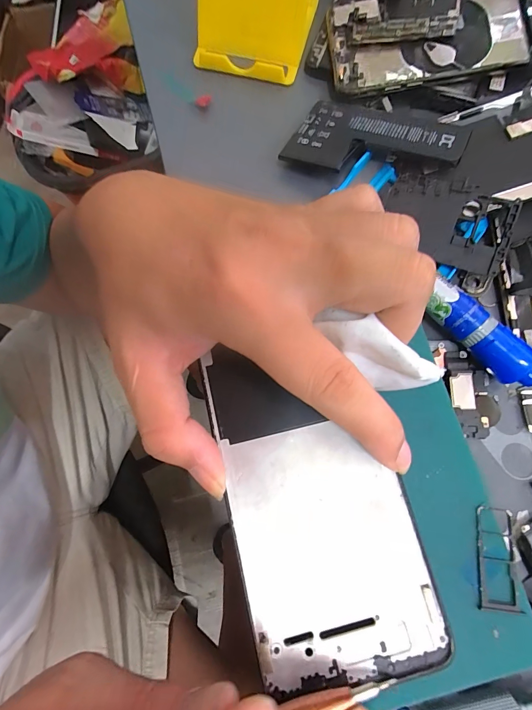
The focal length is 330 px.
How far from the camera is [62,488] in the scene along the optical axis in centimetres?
37.9

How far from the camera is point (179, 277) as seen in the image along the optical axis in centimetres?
11.9

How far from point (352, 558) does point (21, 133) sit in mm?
825

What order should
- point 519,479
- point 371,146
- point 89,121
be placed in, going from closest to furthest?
point 519,479, point 371,146, point 89,121

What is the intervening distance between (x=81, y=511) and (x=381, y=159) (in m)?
0.452

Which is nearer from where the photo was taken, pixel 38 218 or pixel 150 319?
pixel 150 319

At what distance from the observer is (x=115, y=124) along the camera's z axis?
64.4 cm

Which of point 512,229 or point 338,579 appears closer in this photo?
point 338,579

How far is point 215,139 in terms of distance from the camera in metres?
0.234

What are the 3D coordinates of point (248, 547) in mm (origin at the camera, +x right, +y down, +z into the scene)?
(-7, 78, 133)

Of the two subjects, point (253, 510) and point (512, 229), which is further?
point (512, 229)

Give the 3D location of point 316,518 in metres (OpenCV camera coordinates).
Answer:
(0.021, 0.068, 0.136)

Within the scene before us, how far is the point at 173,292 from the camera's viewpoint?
0.396ft

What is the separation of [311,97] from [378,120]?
0.169 feet

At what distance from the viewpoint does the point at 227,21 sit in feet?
0.858

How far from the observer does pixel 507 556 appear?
135mm

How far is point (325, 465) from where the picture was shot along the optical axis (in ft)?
0.459

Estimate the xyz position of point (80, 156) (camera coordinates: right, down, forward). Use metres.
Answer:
(-0.357, -0.382, 0.636)

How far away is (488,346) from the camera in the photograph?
0.516ft

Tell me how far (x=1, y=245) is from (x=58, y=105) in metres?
0.610

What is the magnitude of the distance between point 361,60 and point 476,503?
26.2 cm

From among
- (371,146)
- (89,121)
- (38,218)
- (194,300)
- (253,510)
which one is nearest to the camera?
(194,300)

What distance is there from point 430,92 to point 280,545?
269 millimetres
